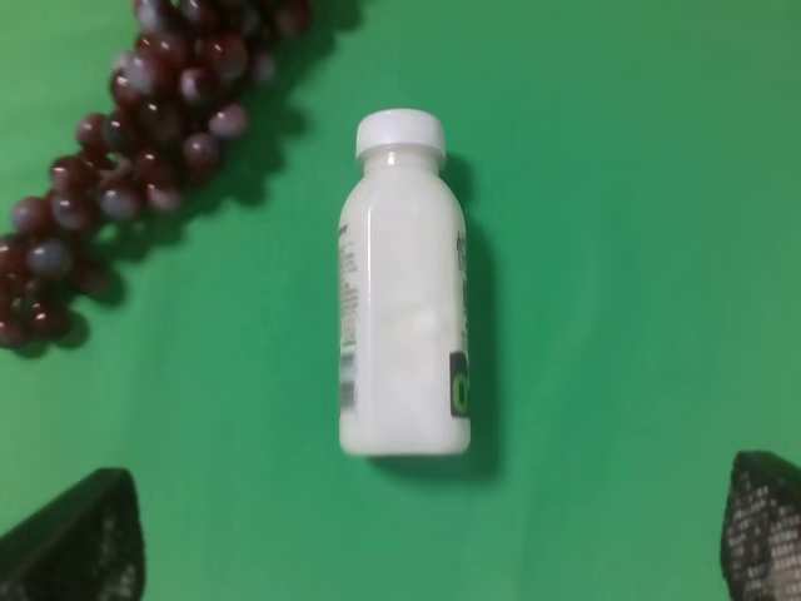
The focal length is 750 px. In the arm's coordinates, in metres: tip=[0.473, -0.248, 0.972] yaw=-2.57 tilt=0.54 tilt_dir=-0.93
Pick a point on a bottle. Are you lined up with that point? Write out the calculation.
Bottle: at (404, 382)
Where the gripper would land: (428, 448)
Error right in the picture ~ -0.009 m
Error up in the picture ~ 0.026 m
Picture right, in the arm's axes = (cos(yaw), sin(yaw)) = (cos(-2.57), sin(-2.57)) = (-0.841, -0.541)
Picture up, in the arm's axes = (-sin(yaw), cos(yaw)) = (0.541, -0.841)
Move = error right * picture right + error up * picture up = -0.009 * (-0.841, -0.541) + 0.026 * (0.541, -0.841) = (0.022, -0.017) m
Target = tip + move = (0.473, -0.248) + (0.022, -0.017) = (0.495, -0.265) m
Distance to move = sqrt(0.022**2 + (-0.017)**2) = 0.028 m
Lined up (within 0.02 m)? 0.028 >= 0.02, so no
